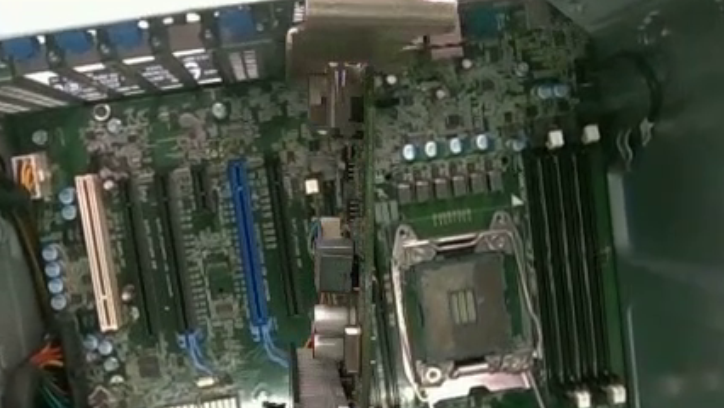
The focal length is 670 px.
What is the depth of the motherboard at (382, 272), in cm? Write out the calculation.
Real size ≈ 31.7 cm
Edges: (51, 305), (611, 250)
Size in pixels = √((611 - 51)² + (305 - 250)²) = 563 px
Depth = focal length · real size / size in pixels = 670 · 31.7 / 563 = 37.7 cm
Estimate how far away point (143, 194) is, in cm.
37.1
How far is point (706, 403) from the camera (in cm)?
31.7
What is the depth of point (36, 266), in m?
0.369
